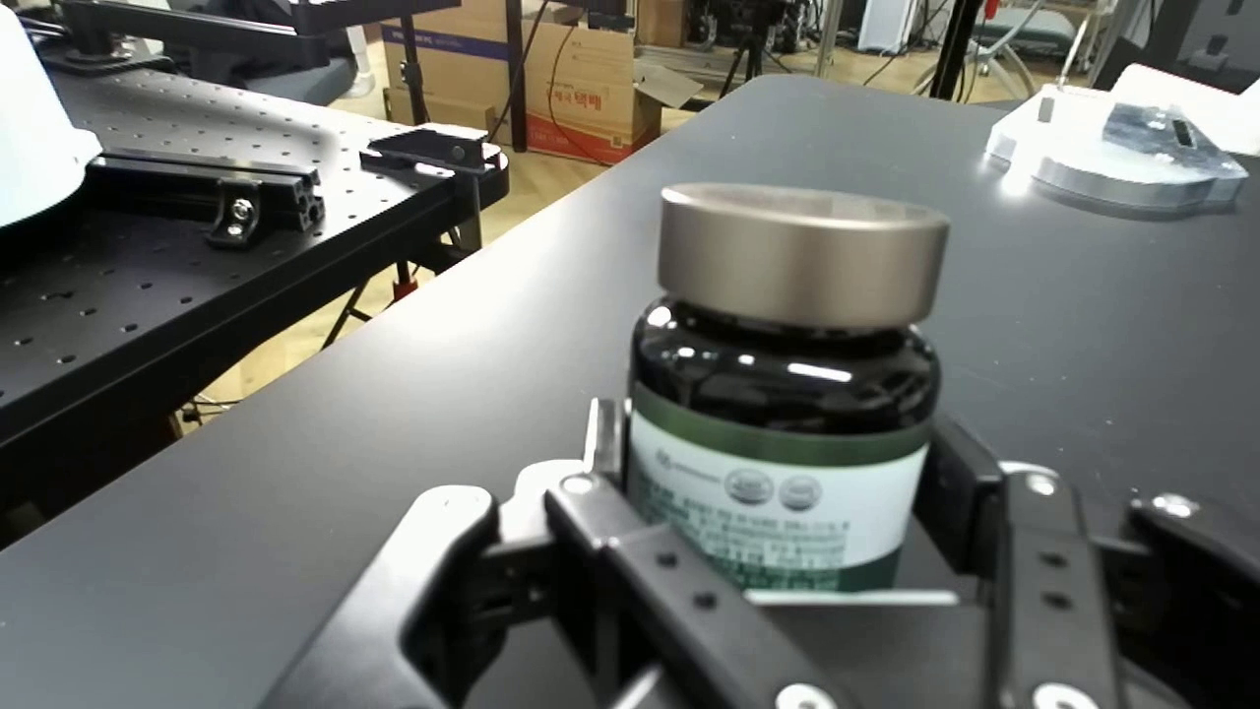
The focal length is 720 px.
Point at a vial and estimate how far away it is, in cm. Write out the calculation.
Location: (785, 367)
Edges: (630, 377), (936, 400)
Apparent size = sqrt((936 - 630)**2 + (400 - 377)**2) = 307 px
Physical size ~ 5.5 cm
Depth = focal length * physical size / apparent size = 720 * 5.5 / 307 = 12.9 cm
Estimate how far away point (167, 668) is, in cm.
21.6
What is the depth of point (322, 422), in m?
0.31
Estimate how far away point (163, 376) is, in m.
0.36
